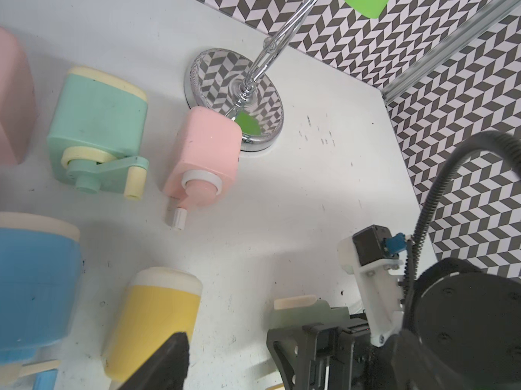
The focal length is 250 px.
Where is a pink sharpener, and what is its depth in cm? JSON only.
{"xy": [202, 177], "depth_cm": 23.9}
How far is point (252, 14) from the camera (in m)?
0.47
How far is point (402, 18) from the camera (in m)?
0.57
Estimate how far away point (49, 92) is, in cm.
25.5
